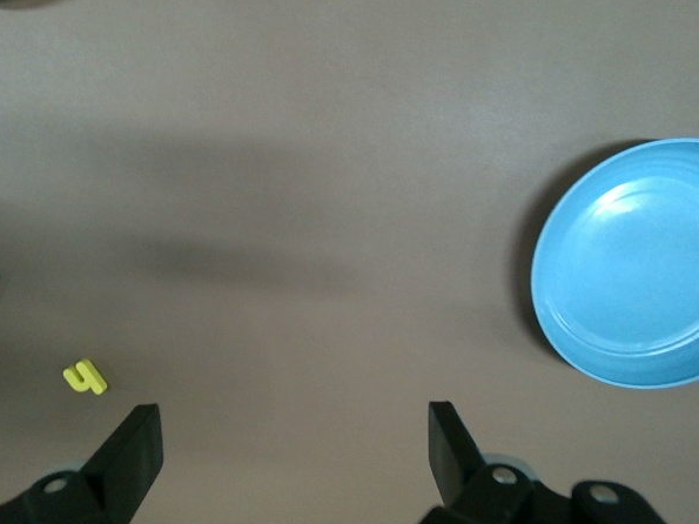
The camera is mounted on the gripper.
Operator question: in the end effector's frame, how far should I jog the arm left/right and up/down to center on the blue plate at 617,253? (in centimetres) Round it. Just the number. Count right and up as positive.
(25, 3)
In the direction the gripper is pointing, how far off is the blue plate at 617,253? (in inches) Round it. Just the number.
8
